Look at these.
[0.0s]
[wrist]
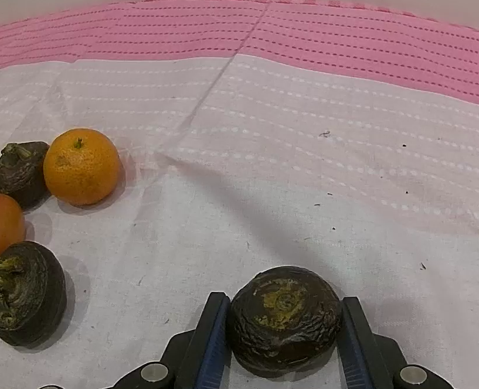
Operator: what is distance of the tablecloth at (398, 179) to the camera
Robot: roughly 16.6 cm
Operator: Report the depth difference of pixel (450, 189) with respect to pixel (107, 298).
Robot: roughly 2.8 cm
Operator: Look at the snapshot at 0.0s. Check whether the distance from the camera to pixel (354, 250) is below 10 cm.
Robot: no
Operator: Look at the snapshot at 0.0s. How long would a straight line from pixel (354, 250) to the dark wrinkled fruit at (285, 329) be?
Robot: roughly 5.6 cm
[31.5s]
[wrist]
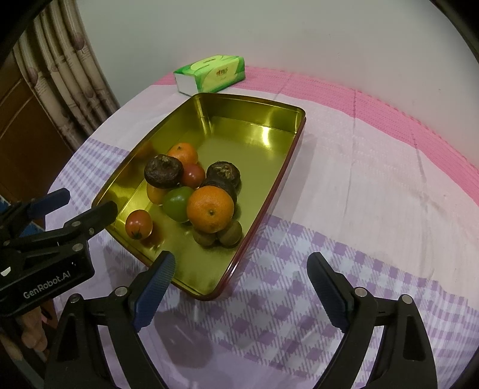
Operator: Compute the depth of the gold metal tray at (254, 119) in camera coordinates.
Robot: roughly 25.7 cm
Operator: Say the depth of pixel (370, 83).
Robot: roughly 28.0 cm
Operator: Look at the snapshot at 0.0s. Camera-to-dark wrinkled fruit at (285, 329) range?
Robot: roughly 9.7 cm
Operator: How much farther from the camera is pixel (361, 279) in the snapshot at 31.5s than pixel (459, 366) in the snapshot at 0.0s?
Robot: 4.0 cm
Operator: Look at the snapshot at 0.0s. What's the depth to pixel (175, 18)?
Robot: roughly 32.4 cm
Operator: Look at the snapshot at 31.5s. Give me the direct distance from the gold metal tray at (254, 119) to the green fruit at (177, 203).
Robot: roughly 17.2 cm
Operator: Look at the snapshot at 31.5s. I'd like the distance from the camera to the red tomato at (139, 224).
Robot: roughly 16.8 cm
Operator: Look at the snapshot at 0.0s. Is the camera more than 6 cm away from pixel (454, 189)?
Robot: yes
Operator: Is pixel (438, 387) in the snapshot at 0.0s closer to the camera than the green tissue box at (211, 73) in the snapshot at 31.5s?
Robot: yes
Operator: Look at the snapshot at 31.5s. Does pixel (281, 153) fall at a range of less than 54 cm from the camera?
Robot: yes
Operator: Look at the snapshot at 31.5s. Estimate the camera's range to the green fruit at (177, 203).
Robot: roughly 17.3 cm
